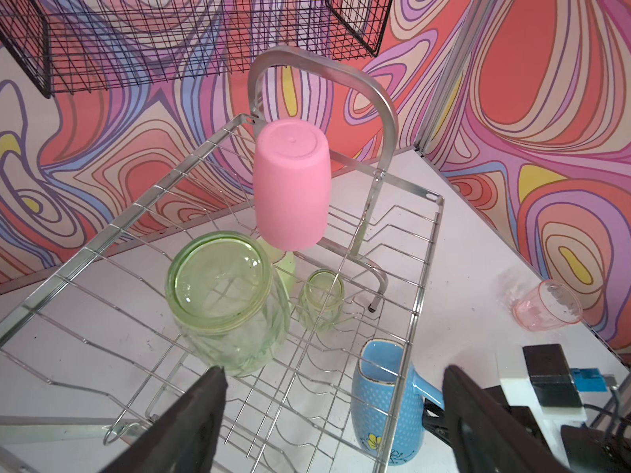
How much distance separates the camera from the spot at (547, 129)? No need to be exact. -> Depth: 0.54 meters.
is the camera less than 0.2 meters away from the spot at (310, 104) -> No.
Find the distance between the spot at (480, 186) and the camera. No need to be exact. -> 0.73 meters from the camera.
Estimate the distance from the camera to the spot at (31, 24). No need to be exact. -> About 0.30 meters.
What's the distance to the spot at (407, 393) from the camera position? No need to be exact. -> Roughly 0.25 meters.
